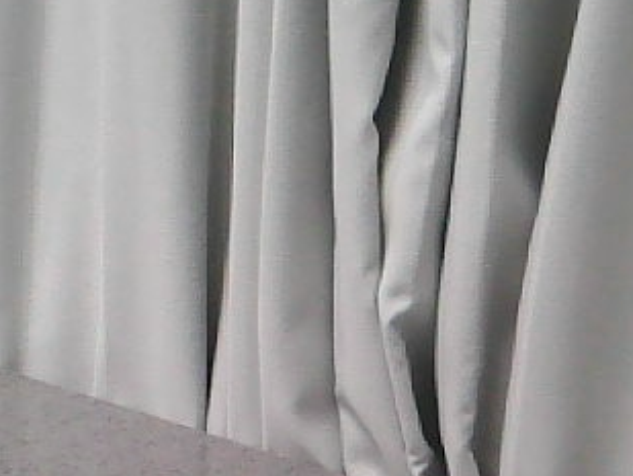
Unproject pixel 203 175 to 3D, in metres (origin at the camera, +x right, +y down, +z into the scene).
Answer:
(-0.083, -0.046, 0.743)

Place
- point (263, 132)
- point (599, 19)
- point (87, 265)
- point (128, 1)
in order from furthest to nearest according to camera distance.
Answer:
1. point (87, 265)
2. point (128, 1)
3. point (263, 132)
4. point (599, 19)

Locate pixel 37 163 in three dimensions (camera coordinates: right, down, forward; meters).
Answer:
(-0.230, -0.062, 0.836)

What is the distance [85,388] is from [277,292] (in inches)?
8.73

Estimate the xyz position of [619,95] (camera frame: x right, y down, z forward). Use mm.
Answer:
(173, -81, 571)

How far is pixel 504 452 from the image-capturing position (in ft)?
2.10

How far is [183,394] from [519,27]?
0.37 metres

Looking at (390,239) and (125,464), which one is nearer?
(390,239)

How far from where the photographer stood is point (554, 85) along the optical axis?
0.61 metres

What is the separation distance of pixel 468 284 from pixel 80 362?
35.7 cm

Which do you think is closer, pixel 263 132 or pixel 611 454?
pixel 611 454

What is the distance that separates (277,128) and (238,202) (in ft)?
0.22

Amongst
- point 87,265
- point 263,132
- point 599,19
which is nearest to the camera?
point 599,19

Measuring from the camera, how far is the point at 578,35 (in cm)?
57.3

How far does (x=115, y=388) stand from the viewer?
2.616 ft

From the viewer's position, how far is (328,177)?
67.9 cm

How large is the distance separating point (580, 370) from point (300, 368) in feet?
0.65

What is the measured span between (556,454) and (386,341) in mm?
126

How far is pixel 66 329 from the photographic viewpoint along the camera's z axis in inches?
32.40

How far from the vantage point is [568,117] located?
582mm

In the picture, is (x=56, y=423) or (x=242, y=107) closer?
(x=242, y=107)

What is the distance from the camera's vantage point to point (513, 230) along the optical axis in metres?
0.61

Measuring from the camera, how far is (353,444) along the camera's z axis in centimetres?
70.4
